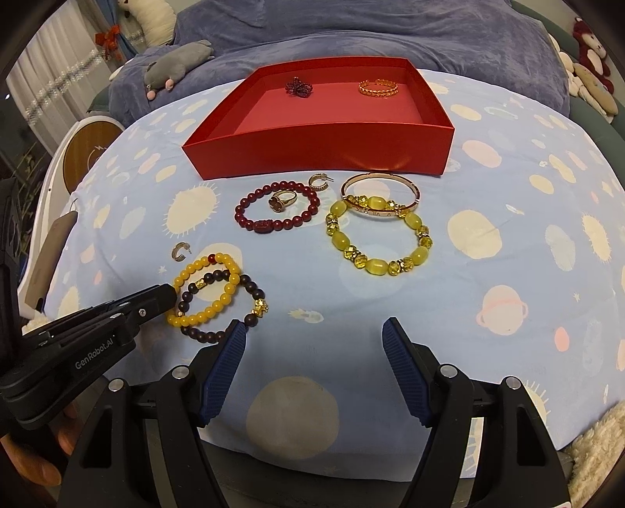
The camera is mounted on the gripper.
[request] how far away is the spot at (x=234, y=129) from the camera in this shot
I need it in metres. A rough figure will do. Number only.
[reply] 0.27
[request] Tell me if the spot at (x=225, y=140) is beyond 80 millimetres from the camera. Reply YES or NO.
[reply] YES
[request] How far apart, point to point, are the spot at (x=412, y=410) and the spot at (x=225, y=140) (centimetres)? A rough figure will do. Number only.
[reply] 22
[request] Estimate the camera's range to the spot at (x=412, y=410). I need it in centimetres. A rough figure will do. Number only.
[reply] 7
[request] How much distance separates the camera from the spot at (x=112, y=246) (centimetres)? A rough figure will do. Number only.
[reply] 21
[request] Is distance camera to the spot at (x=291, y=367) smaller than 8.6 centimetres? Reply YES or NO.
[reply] NO
